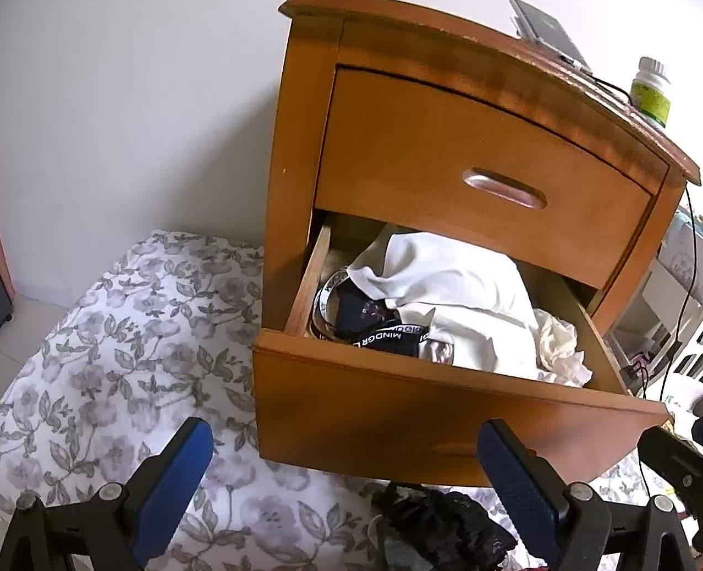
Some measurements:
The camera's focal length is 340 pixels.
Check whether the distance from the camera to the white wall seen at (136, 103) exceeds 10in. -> yes
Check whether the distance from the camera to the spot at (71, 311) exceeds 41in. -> no
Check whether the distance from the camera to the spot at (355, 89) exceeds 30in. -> no
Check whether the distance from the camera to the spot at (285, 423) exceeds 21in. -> no
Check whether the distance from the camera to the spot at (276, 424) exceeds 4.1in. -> yes
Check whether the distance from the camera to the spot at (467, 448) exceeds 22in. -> no
